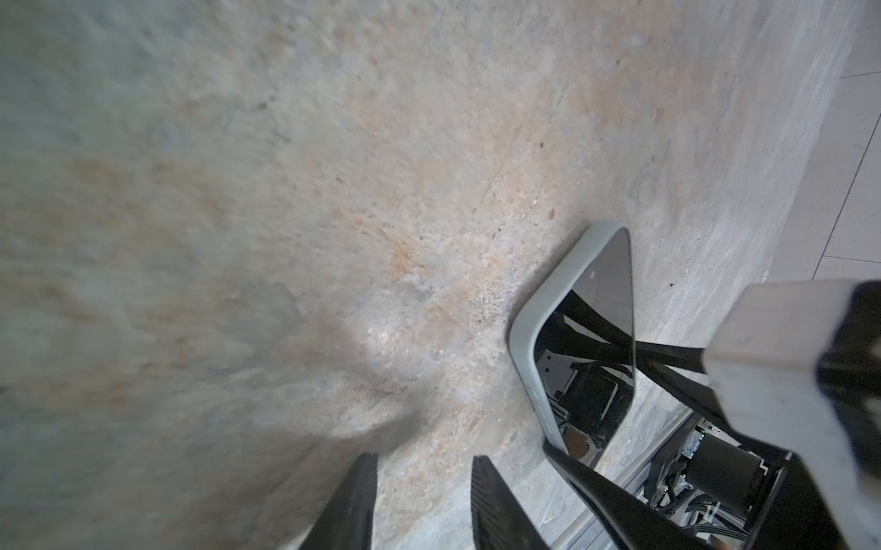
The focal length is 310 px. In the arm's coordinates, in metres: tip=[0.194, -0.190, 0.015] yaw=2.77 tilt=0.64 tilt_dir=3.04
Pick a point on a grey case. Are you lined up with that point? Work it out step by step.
Grey case: at (524, 332)
Where the gripper would land if lowered straight down: (401, 447)
Offset right in the picture ≈ 0.050 m
Offset up in the picture ≈ 0.028 m
Picture right, in the arm's axes = (cos(yaw), sin(yaw)) = (cos(2.77), sin(2.77)) = (-0.932, 0.363)
Picture up, in the arm's axes = (-sin(yaw), cos(yaw)) = (-0.363, -0.932)
Move = offset right × picture right + offset up × picture up = 0.050 × (-0.932, 0.363) + 0.028 × (-0.363, -0.932) = (-0.057, -0.008) m
New position = tip + move = (0.194, -0.190) + (-0.057, -0.008) = (0.137, -0.198) m
Distance to move = √((-0.057)² + (-0.008)²) = 0.058 m
Lined up (within 0.02 m)? 0.058 ≥ 0.02, so no
